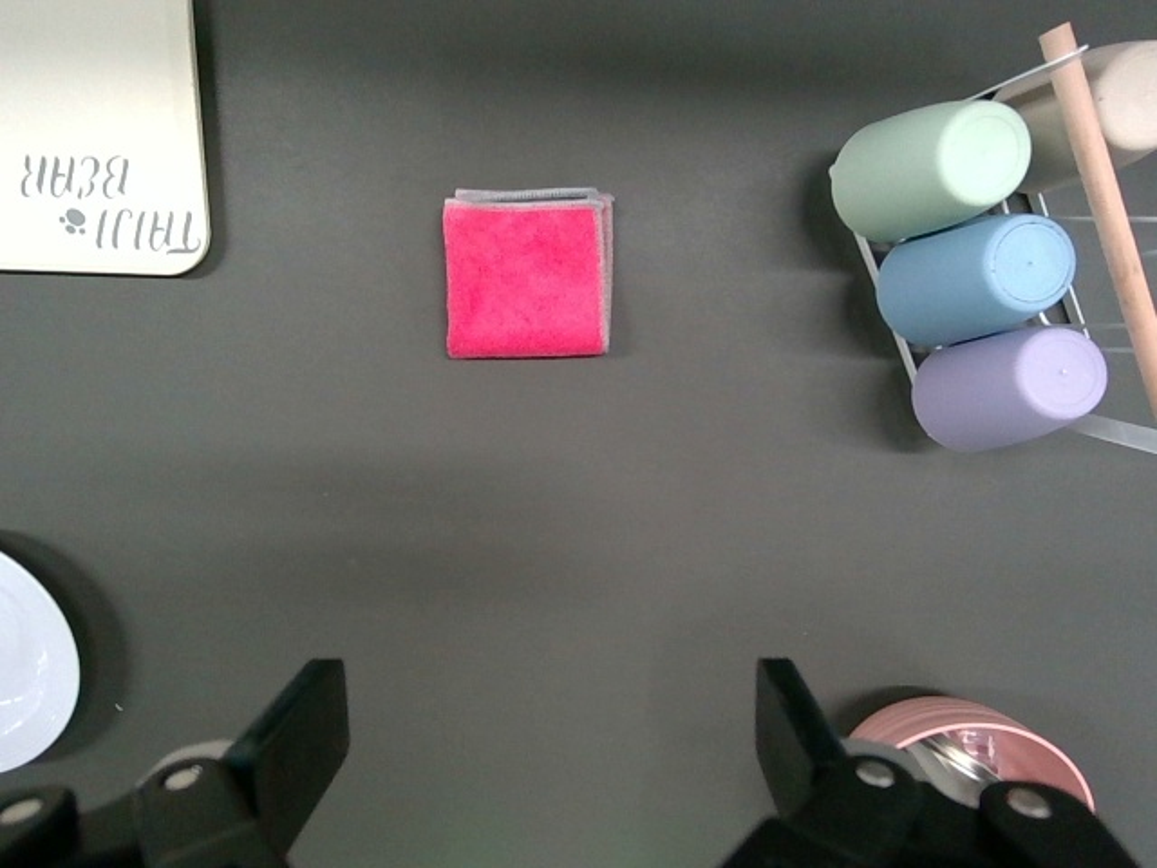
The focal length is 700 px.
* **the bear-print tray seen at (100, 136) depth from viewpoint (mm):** 509
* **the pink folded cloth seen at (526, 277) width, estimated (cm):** 12.1
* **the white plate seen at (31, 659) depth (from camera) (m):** 0.588
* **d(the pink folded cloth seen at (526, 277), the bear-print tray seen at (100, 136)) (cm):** 33.2
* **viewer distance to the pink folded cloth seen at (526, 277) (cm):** 50.8
